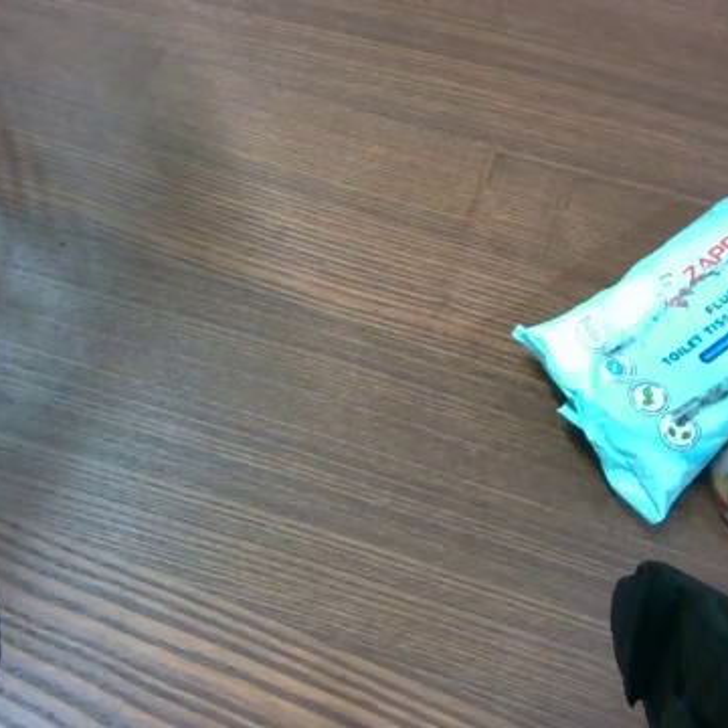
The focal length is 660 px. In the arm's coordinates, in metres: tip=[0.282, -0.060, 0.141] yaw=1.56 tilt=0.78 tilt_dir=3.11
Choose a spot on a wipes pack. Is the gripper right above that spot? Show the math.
Wipes pack: at (724, 314)
Going straight down, the gripper lands at: (302, 592)
Offset right in the picture ≈ 0.156 m
Offset up in the picture ≈ 0.100 m
Picture right, in the arm's axes = (cos(yaw), sin(yaw)) = (cos(1.56), sin(1.56)) = (0.011, 1.000)
Picture up, in the arm's axes = (-sin(yaw), cos(yaw)) = (-1.000, 0.011)
Move = offset right × picture right + offset up × picture up = 0.156 × (0.011, 1.000) + 0.100 × (-1.000, 0.011) = (-0.098, 0.157) m
Goal = tip + move = (0.282, -0.060) + (-0.098, 0.157) = (0.184, 0.097) m
Length of the move = √((-0.098)² + 0.157²) = 0.185 m
Lined up (within 0.02 m)? 0.185 ≥ 0.02, so no
